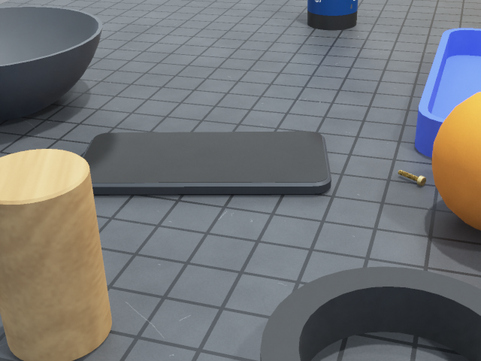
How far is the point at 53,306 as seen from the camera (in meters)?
0.262

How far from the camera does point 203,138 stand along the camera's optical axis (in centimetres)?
44.8

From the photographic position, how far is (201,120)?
0.495 m

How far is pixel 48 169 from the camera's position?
261 mm

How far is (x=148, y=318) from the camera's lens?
30.1cm

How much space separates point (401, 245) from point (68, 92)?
0.321 metres

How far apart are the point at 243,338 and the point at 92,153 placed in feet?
0.628

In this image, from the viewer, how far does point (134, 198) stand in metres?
0.396

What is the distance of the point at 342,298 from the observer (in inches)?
10.83

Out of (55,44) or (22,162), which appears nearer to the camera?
(22,162)

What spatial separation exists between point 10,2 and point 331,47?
0.426 meters

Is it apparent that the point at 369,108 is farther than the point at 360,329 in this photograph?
Yes

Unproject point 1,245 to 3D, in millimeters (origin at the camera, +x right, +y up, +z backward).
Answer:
(-88, -24, -250)

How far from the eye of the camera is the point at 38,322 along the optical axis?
26.5cm

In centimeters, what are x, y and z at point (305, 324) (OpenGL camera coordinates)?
(2.5, -5.5, -25.9)

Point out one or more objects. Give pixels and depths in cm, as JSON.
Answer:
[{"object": "bolt", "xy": [413, 177], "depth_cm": 40.2}, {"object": "phone", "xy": [208, 163], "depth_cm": 41.5}]

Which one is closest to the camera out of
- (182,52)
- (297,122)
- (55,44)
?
(297,122)

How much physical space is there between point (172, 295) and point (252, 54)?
35.9cm
